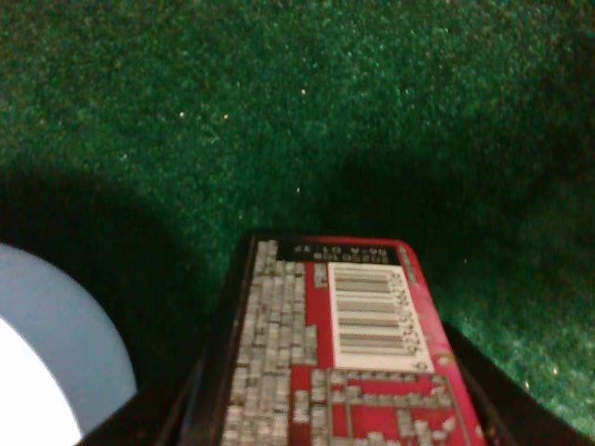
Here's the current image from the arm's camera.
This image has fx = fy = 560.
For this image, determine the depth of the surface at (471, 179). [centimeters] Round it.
18 cm
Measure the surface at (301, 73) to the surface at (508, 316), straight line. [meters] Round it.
0.10 m
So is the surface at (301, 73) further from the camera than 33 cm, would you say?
no
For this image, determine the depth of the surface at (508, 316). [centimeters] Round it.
18 cm
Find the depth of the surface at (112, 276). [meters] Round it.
0.19 m
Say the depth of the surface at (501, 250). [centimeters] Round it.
18 cm
